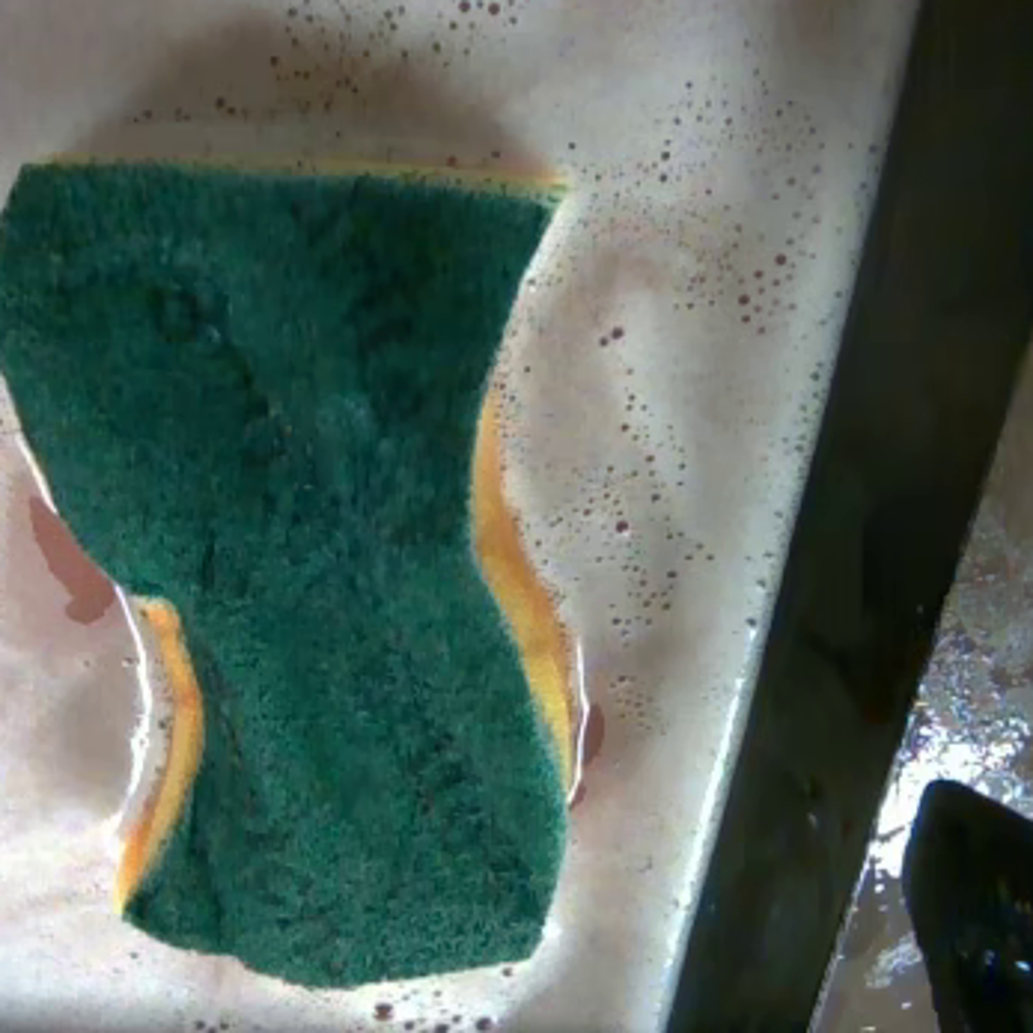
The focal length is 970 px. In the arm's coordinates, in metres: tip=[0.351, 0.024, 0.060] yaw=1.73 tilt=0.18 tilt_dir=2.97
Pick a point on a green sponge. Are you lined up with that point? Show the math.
Green sponge: at (302, 558)
Spot straight below the gripper: (414, 683)
Offset right in the picture ≈ -0.013 m
Offset up in the picture ≈ 0.017 m
Picture right, in the arm's axes = (cos(yaw), sin(yaw)) = (cos(1.73), sin(1.73)) = (-0.159, 0.987)
Picture up, in the arm's axes = (-sin(yaw), cos(yaw)) = (-0.987, -0.159)
Move = offset right × picture right + offset up × picture up = -0.013 × (-0.159, 0.987) + 0.017 × (-0.987, -0.159) = (-0.015, -0.016) m
New position = tip + move = (0.351, 0.024) + (-0.015, -0.016) = (0.336, 0.008) m
Length of the move = √((-0.015)² + (-0.016)²) = 0.022 m
Lined up (within 0.02 m)? 0.022 ≥ 0.02, so no
